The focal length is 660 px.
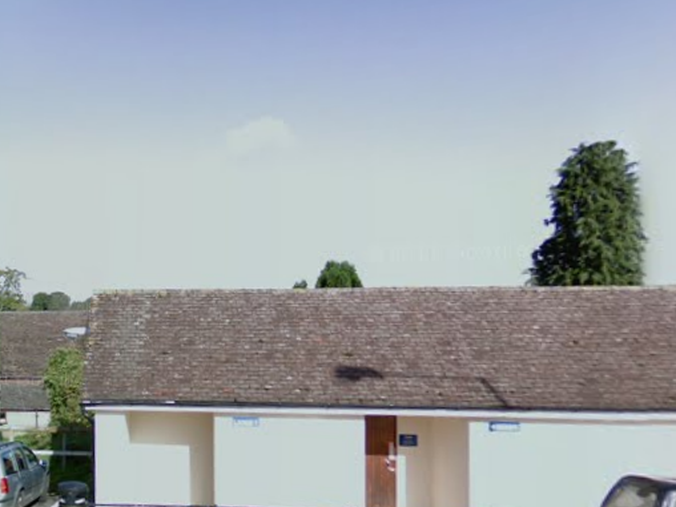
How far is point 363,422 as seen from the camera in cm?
1140

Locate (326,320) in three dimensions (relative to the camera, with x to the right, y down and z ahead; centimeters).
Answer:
(-19, 141, 1399)

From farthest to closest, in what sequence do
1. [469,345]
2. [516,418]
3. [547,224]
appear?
1. [547,224]
2. [469,345]
3. [516,418]

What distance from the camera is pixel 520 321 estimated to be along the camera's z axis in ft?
44.0

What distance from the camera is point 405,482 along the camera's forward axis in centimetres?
1254

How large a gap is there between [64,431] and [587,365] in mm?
15650

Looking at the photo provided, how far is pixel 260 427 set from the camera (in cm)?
1162

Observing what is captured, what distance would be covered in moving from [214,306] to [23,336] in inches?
1185

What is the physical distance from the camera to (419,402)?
441 inches

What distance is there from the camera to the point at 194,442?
41.5 feet

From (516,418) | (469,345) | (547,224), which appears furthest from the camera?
(547,224)

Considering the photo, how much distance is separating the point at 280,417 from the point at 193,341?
9.37 feet

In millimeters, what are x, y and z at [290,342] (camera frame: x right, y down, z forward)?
(-890, 1780, 13252)

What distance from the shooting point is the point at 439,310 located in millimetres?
14035

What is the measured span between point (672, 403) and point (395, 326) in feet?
18.0

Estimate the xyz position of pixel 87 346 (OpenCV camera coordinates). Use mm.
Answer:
(-4829, 1848, 13579)

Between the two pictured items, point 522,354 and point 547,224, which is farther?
point 547,224

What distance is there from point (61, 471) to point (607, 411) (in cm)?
1380

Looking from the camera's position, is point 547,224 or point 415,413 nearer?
point 415,413

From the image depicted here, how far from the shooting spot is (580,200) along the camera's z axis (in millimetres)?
38222

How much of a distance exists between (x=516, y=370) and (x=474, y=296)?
297cm

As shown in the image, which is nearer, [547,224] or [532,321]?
[532,321]

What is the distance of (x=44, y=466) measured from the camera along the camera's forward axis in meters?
14.8
